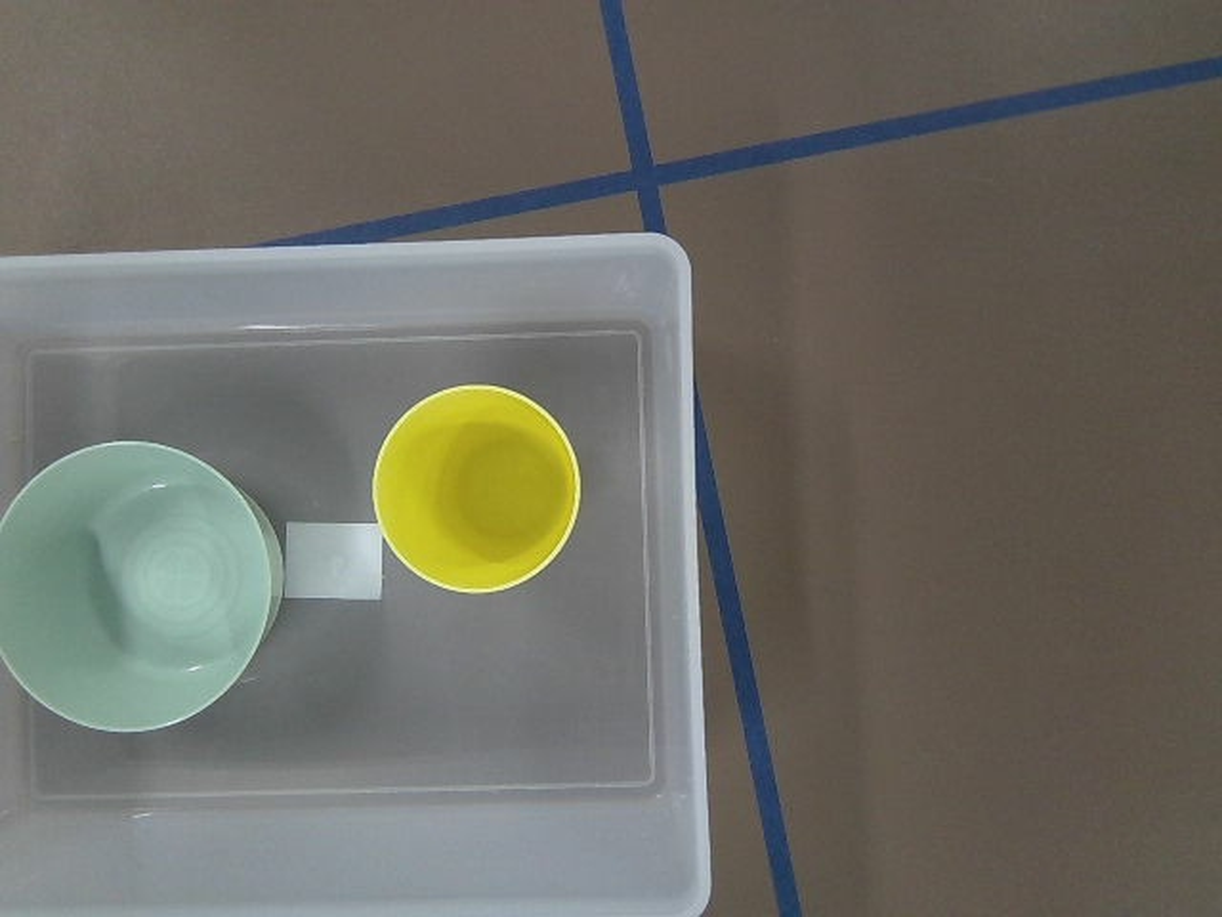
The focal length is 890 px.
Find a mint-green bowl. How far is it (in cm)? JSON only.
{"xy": [132, 585], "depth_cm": 40.5}
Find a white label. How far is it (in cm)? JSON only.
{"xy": [335, 562], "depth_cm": 40.8}
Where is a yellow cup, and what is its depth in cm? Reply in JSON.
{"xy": [478, 490], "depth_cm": 40.4}
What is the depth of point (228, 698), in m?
0.407
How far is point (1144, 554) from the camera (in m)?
0.401
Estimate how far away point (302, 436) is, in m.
0.411
